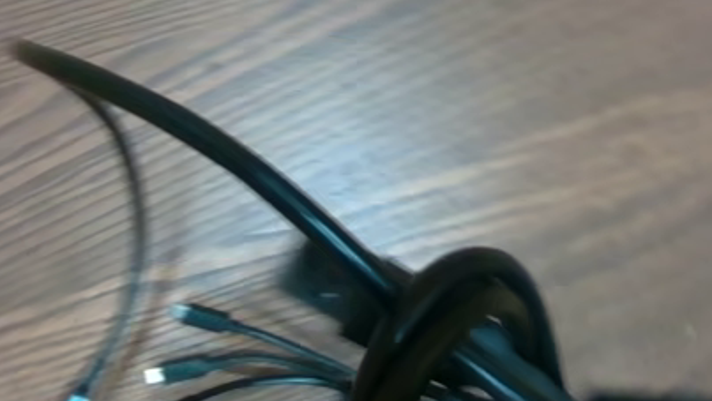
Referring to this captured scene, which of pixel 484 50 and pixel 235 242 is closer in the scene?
pixel 235 242

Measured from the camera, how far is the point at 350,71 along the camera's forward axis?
1.105 ft

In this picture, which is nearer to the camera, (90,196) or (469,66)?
(90,196)

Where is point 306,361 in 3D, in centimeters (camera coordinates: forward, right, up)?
(31.2, -2.7, -8.9)

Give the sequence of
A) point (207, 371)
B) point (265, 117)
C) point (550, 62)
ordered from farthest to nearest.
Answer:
point (550, 62), point (265, 117), point (207, 371)

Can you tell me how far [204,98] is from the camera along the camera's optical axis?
32.7 cm

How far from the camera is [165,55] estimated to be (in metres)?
0.327

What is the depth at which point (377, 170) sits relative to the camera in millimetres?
331

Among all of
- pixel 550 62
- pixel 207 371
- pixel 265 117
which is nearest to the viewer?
pixel 207 371

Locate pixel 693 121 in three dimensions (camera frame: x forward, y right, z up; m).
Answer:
(0.354, 0.208, 0.049)

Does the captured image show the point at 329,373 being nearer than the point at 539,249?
Yes

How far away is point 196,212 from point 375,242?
0.329 ft

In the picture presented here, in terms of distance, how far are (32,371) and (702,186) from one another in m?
0.399

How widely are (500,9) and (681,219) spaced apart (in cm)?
16.7

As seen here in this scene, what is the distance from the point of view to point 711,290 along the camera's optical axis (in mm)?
341

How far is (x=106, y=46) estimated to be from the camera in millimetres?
325

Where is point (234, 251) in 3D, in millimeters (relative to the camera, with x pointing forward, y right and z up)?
(317, -67, -29)

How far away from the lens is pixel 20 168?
1.022ft

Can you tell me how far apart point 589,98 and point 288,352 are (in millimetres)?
232

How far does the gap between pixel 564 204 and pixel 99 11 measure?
28.7 cm

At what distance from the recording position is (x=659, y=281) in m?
0.339

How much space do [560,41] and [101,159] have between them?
0.276m

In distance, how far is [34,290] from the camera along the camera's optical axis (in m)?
0.304
